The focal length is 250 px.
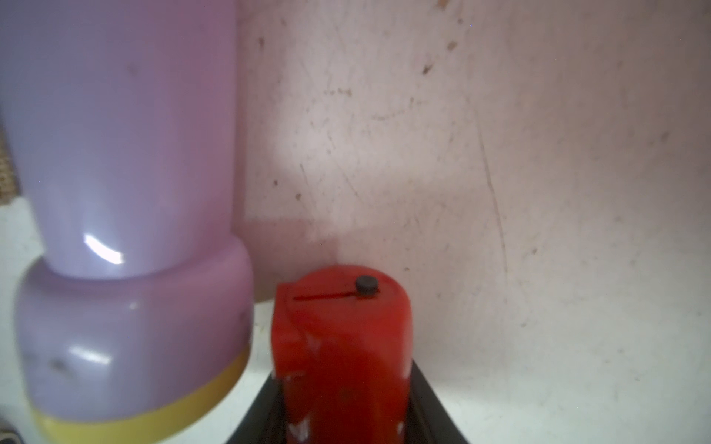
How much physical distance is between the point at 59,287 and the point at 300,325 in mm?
49

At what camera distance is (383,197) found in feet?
0.24

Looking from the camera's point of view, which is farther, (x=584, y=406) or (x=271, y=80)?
(x=584, y=406)

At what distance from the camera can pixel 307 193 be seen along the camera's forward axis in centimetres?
7.4

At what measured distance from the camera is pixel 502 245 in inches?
3.08

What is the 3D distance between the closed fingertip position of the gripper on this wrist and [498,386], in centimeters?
6.1

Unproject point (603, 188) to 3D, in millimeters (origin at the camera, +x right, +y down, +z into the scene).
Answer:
(75, -9, 72)

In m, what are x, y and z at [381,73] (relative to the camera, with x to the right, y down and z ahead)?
(0.009, -0.035, 0.063)

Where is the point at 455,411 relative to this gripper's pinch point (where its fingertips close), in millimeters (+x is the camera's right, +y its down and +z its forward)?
(45, 23, 8)

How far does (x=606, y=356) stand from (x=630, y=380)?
0.02 meters

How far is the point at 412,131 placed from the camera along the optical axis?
2.66 inches

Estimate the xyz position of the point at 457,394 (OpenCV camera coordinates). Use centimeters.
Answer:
(4.6, 6.5, 10.0)

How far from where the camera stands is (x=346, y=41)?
0.06 meters

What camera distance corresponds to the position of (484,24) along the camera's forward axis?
60 mm

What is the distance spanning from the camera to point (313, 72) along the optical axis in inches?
2.48

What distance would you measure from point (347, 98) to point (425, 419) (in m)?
0.08

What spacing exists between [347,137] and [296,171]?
0.02m

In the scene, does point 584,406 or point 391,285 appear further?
point 584,406

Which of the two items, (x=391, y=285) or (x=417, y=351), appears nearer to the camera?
(x=391, y=285)

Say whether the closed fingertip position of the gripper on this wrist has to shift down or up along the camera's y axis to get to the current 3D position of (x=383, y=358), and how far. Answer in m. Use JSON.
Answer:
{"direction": "up", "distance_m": 0.018}

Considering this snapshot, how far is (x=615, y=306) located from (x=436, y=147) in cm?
8.2

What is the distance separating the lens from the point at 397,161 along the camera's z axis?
0.230 feet

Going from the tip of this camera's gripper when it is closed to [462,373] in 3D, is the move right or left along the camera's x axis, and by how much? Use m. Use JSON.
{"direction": "right", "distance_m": 0.045}

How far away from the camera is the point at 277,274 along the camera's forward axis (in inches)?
3.31

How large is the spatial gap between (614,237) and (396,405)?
0.266 feet
